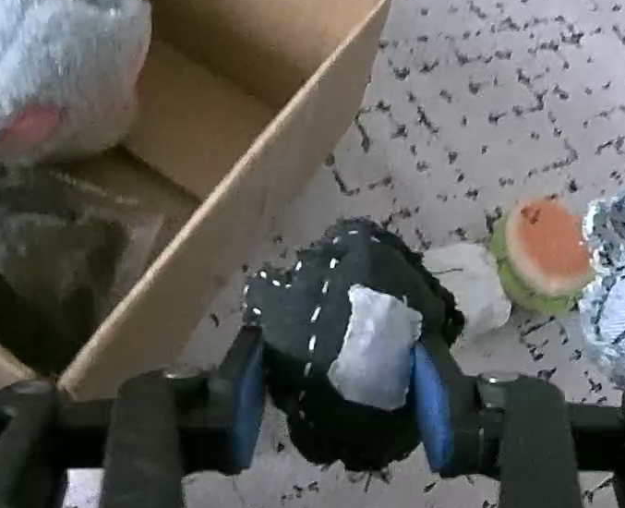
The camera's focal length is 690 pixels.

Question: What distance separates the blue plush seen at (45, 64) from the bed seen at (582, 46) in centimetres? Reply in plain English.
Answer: Straight-line distance, the blue plush seen at (45, 64) to the bed seen at (582, 46): 34.8 cm.

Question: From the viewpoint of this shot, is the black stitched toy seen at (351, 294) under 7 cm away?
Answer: No

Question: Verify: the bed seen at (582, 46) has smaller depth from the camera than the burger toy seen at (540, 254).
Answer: No

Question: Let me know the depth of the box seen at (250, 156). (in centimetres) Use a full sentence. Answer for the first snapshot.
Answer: The box seen at (250, 156) sits 19.9 cm from the camera.

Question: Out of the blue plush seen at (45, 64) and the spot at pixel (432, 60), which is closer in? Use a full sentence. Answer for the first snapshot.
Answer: Comparing how far the blue plush seen at (45, 64) and the spot at pixel (432, 60) are from the camera, the nearer is the blue plush seen at (45, 64).

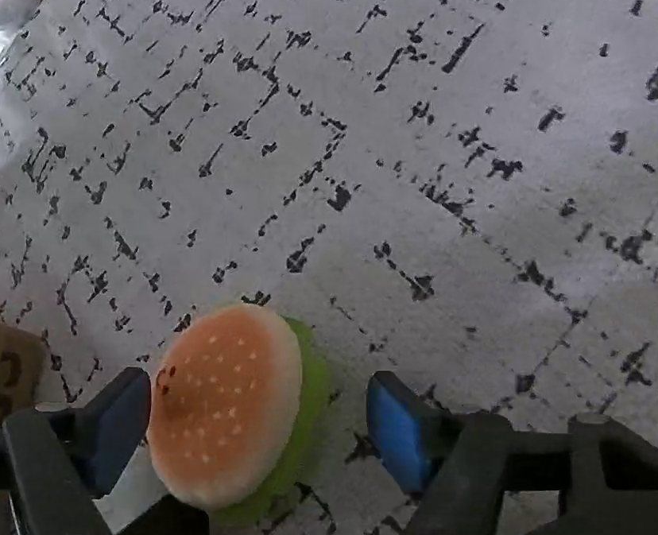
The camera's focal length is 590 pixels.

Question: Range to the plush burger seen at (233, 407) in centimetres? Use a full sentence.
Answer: Seen from the camera, the plush burger seen at (233, 407) lies at a depth of 14.6 cm.

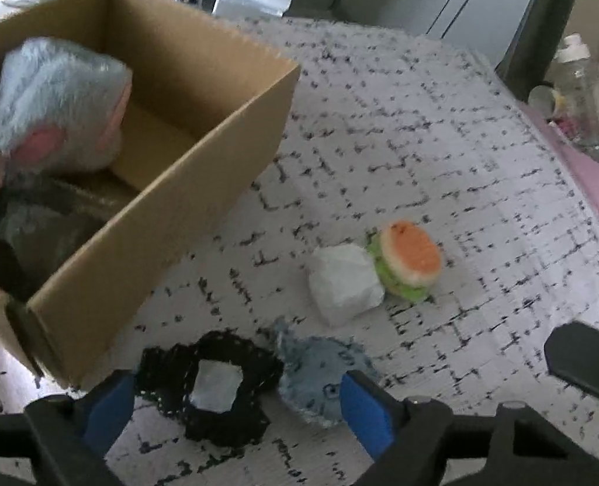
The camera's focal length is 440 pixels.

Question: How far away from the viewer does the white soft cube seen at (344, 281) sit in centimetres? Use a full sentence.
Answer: The range from the camera to the white soft cube seen at (344, 281) is 24.5 cm.

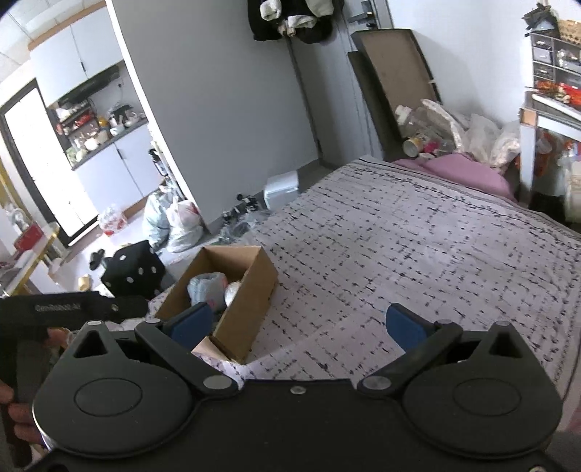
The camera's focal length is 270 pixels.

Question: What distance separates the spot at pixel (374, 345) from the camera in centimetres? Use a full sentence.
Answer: The camera is separated from the spot at pixel (374, 345) by 35.9 cm.

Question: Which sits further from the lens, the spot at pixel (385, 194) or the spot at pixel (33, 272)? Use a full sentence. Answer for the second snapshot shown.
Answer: Seen from the camera, of the spot at pixel (33, 272) and the spot at pixel (385, 194) the further one is the spot at pixel (33, 272).

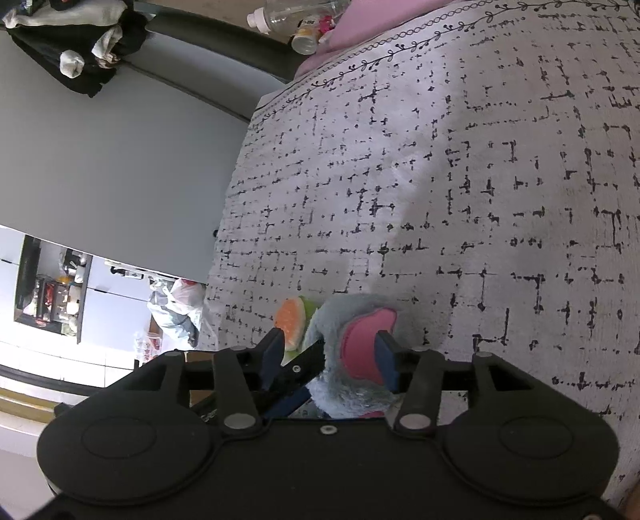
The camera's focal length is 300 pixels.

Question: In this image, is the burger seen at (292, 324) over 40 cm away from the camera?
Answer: No

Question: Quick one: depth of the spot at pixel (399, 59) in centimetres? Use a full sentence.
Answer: The spot at pixel (399, 59) sits 29.0 cm from the camera.

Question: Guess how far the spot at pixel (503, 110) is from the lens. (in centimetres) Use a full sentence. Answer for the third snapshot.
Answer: The distance from the camera to the spot at pixel (503, 110) is 50.1 cm.

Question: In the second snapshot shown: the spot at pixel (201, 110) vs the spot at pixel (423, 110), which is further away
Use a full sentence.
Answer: Comparing the spot at pixel (423, 110) and the spot at pixel (201, 110), the more distant object is the spot at pixel (201, 110).

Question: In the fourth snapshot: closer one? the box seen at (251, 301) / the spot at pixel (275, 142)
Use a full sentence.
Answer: Of the box seen at (251, 301) and the spot at pixel (275, 142), the shallower in depth is the box seen at (251, 301).

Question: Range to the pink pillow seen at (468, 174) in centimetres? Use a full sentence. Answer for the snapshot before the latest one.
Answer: The pink pillow seen at (468, 174) is at a depth of 59.7 cm.

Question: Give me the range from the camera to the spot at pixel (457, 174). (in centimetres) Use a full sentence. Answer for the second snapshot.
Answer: The camera sees the spot at pixel (457, 174) at a depth of 16.6 cm.

